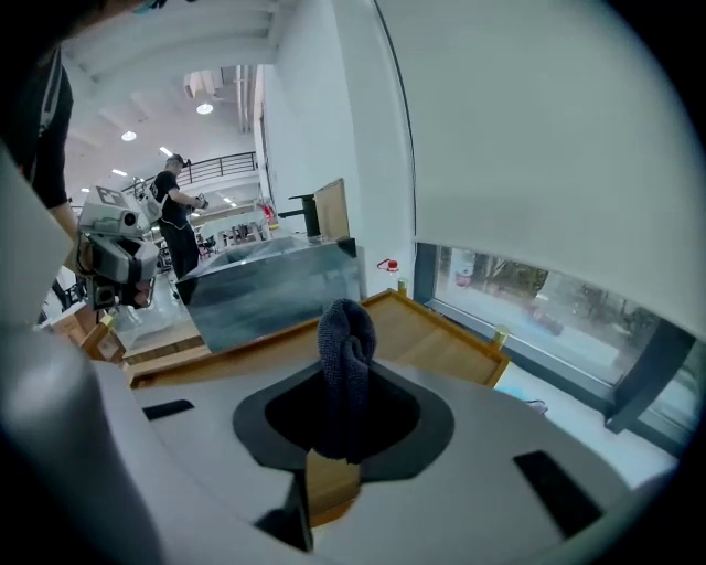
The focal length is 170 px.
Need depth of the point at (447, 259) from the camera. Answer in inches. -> roughly 30.1 in
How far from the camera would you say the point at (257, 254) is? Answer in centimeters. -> roughly 78.0 cm
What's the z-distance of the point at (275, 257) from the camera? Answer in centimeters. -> roughly 40.7 cm
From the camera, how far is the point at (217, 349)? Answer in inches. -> roughly 15.1 in
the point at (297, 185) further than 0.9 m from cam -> yes
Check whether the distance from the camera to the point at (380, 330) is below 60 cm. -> yes
